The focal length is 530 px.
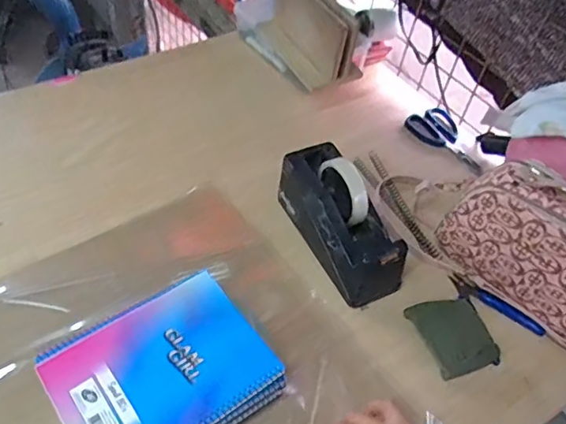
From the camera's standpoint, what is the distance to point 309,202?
0.674 metres

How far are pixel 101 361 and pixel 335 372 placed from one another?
0.849 ft

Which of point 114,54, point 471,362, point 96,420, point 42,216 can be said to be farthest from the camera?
point 114,54

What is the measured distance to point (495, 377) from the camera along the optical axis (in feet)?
2.038

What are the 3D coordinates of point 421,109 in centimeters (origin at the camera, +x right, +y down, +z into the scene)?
(27.3, -20.4, 104.4)

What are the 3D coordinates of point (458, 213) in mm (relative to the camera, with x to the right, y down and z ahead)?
(224, 3, 677)

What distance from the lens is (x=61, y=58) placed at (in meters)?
1.181

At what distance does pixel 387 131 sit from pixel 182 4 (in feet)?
3.665

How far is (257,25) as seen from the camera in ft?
3.215

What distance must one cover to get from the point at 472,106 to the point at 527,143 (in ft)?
0.768

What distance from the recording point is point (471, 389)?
60.6 cm

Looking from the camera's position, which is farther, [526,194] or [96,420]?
[526,194]

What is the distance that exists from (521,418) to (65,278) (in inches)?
21.54

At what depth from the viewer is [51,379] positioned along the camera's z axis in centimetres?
50.9

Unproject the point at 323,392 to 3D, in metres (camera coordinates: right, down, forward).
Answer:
(0.046, 0.204, 0.596)

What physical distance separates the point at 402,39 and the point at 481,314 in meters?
0.578

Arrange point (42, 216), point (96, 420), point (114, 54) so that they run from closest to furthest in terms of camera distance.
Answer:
point (96, 420) < point (42, 216) < point (114, 54)

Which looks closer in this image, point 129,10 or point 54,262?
point 54,262

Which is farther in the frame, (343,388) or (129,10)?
(129,10)

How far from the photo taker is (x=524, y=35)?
2.694 feet

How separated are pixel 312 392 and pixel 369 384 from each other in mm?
65

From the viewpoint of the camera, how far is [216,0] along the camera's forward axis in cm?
151.7

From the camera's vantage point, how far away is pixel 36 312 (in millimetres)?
613
